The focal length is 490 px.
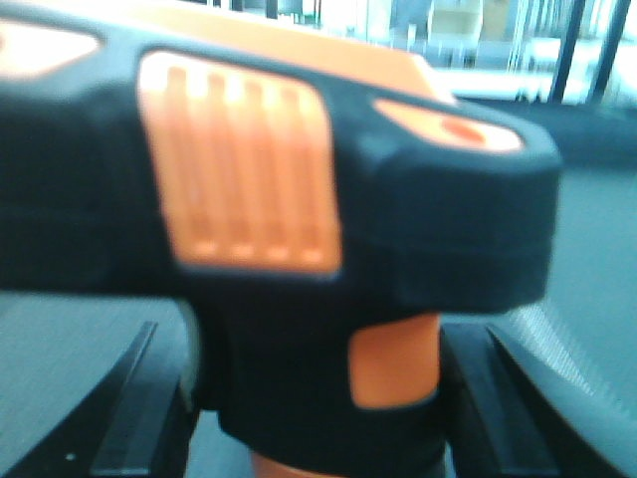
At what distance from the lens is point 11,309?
33.7cm

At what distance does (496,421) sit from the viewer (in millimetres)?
76

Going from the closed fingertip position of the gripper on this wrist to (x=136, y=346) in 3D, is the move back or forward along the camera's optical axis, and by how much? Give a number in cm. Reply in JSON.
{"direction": "back", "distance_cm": 2.8}

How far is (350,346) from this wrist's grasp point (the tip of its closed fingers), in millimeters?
46

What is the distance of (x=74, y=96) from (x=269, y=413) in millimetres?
58

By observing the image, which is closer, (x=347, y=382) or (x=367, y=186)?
(x=367, y=186)

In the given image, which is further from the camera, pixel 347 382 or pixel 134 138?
pixel 347 382

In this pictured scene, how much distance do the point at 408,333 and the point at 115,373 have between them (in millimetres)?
51

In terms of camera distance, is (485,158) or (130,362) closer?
(485,158)

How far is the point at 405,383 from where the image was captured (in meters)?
0.09

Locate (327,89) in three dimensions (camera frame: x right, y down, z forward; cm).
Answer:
(0.1, -1.7, 6.1)

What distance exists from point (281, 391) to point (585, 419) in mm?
44

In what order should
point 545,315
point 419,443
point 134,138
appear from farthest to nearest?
point 545,315 → point 419,443 → point 134,138

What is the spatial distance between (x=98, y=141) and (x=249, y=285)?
0.02 m

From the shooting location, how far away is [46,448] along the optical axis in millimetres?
68

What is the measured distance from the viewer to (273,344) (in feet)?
0.23

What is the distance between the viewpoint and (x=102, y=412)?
0.08 meters

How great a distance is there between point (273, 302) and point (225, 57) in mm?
31

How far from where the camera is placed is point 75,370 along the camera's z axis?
0.948ft

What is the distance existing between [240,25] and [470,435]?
0.07m

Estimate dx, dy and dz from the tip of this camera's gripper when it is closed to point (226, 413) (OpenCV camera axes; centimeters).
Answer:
(-1.6, 0.3, -3.4)

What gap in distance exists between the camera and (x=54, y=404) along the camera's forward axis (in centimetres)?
26.4

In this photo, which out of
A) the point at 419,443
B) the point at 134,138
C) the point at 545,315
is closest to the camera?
the point at 134,138

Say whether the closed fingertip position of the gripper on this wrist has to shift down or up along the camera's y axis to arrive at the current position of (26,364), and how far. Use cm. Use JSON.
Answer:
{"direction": "down", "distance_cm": 5.2}

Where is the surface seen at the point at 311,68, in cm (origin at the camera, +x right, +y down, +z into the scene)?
(-0.1, -2.0, 6.3)

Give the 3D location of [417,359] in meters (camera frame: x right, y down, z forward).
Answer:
(0.017, 0.023, 0.083)

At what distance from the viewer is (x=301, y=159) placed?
5.5 centimetres
